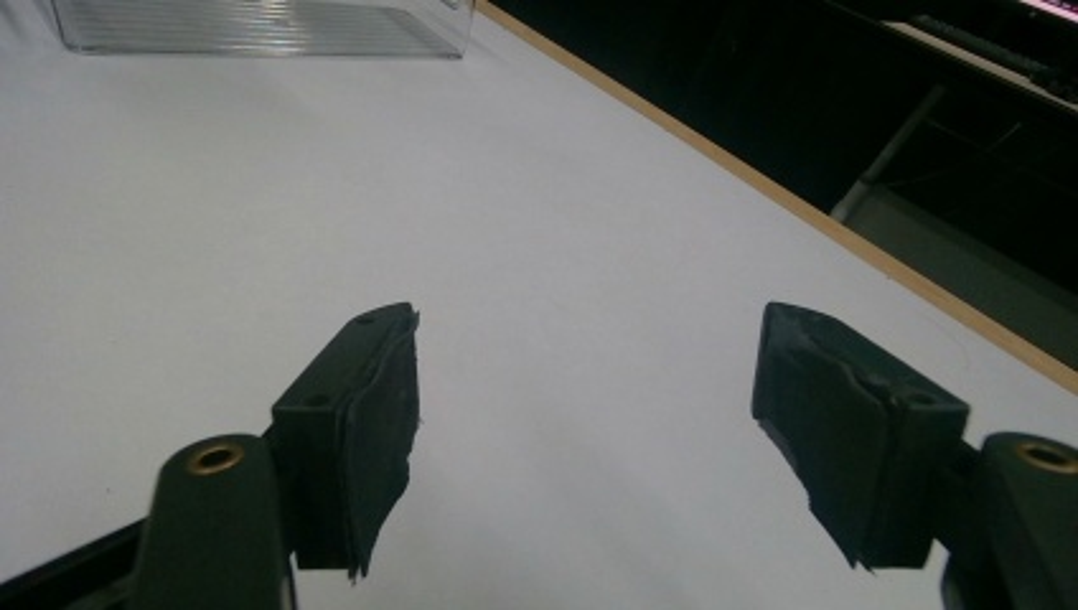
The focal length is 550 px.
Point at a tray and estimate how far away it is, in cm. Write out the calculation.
Position in the image: (260, 26)
Edge pixels: (59, 29), (469, 29)
Size in the image = 469 − 59 = 410 px
Real size ≈ 25.3 cm
Depth = focal length × real size / size in the image = 550 × 25.3 / 410 = 33.9 cm
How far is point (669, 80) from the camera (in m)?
1.516
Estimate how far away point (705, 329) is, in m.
0.268
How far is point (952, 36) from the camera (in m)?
1.192
